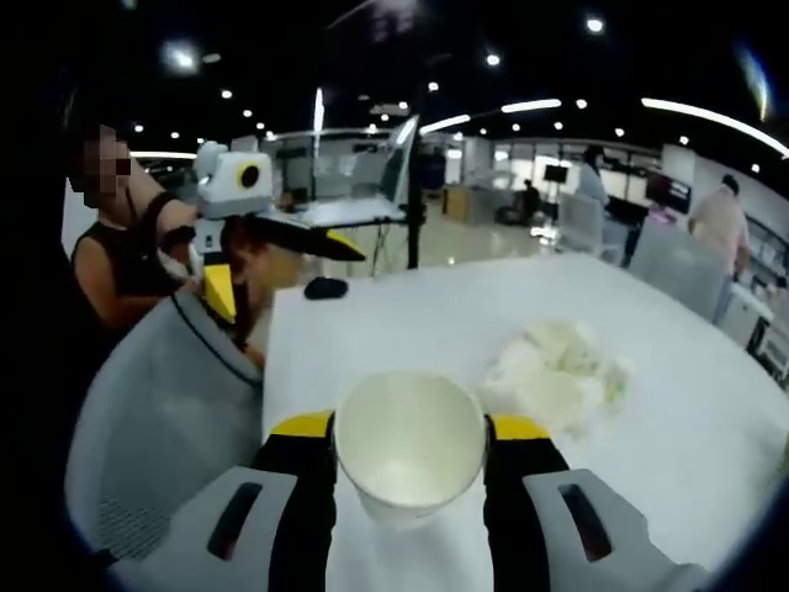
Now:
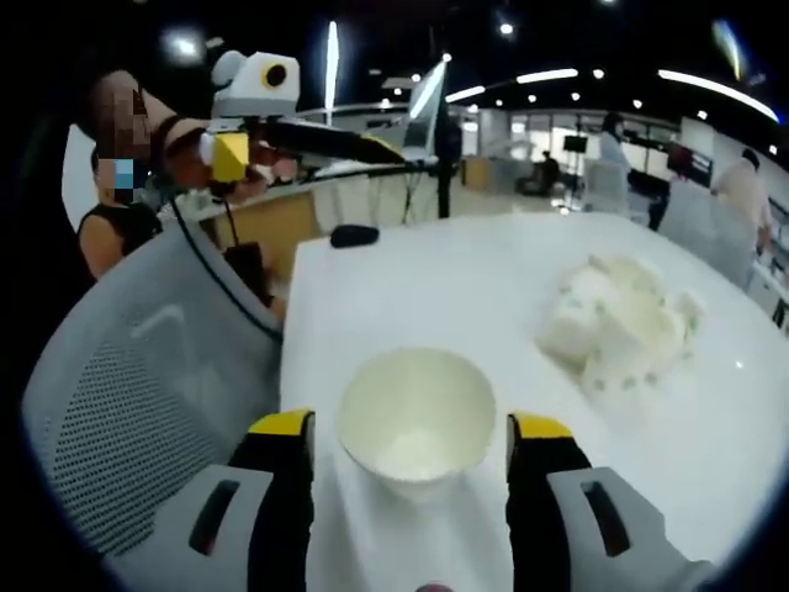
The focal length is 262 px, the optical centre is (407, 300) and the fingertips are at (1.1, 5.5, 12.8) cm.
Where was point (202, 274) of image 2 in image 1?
[190, 336]
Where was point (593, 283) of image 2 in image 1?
[519, 357]
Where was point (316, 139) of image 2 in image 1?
[290, 234]
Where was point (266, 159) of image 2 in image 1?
[248, 246]
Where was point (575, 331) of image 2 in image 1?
[495, 401]
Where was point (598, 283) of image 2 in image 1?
[524, 357]
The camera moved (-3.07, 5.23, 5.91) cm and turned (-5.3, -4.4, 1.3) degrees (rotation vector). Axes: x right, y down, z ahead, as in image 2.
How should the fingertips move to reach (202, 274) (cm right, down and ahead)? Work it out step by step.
Same point in image 1: (190, 336)
Lens distortion: too large to triangulate
Estimated depth ≈ 18.9 cm
Right of the camera ≈ -19.1 cm
Down from the camera ≈ -2.4 cm
From the fingertips = (right, down, depth) - fingertips = (-19.1, -2.4, 18.9) - (1.1, 5.5, 12.8) = (-20.2, -7.9, 6.1) cm
If I closed now, would that point be between the fingertips? no
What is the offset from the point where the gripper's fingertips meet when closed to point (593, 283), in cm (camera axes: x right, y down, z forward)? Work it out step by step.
Same point in image 1: (519, 357)
Lens distortion: too large to triangulate
Estimated depth ≈ 21.6 cm
Right of the camera ≈ 18.8 cm
Down from the camera ≈ -1.7 cm
From the fingertips = (right, down, depth) - fingertips = (18.8, -1.7, 21.6) - (1.1, 5.5, 12.8) = (17.7, -7.2, 8.8) cm
If I closed now, would that point be between the fingertips? no
